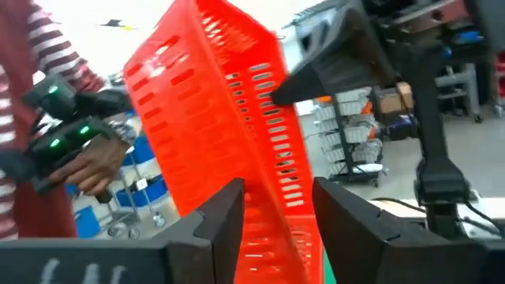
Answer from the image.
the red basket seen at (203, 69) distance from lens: 10.9cm
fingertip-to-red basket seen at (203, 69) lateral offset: Left 3.1cm
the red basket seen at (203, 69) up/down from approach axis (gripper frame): Up 4.7cm
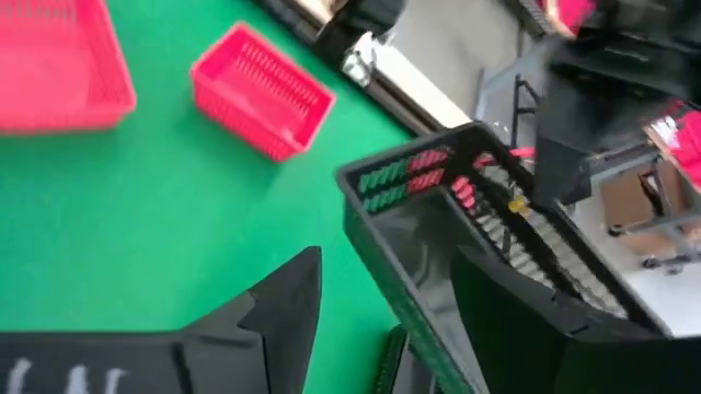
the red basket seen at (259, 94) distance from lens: 46.8cm
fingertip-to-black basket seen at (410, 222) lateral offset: Right 2.7cm
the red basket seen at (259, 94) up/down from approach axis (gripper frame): Up 2.0cm
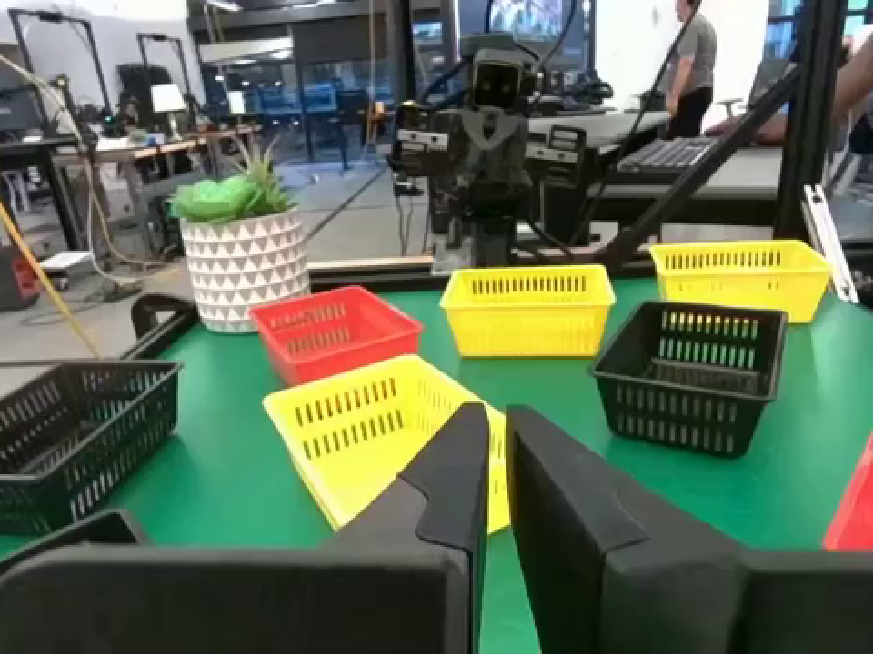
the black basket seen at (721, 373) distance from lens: 48.5cm
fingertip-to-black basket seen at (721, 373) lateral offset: Right 22.3cm
